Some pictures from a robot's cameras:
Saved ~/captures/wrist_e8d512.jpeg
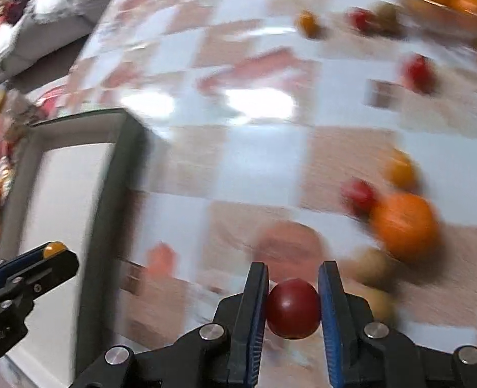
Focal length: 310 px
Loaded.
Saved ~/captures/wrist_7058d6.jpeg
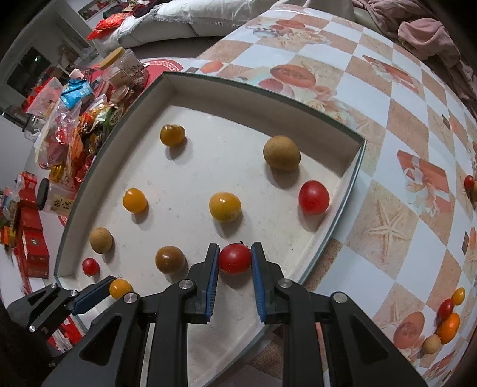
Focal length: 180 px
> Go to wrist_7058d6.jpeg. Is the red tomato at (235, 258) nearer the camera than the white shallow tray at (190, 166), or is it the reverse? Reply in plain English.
Of the red tomato at (235, 258) and the white shallow tray at (190, 166), nearest the camera position is the red tomato.
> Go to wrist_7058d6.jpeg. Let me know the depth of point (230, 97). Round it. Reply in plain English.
Point (230, 97) sits 15 centimeters from the camera.
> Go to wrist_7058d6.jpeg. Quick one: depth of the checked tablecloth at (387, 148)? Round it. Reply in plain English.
The checked tablecloth at (387, 148) appears at a camera distance of 12 centimeters.
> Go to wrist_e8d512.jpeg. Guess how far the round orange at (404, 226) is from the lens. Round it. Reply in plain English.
Measured from the camera, the round orange at (404, 226) is 15 centimeters away.
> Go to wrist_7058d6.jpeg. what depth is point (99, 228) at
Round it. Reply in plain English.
In camera coordinates, point (99, 228) has a depth of 14 centimeters.
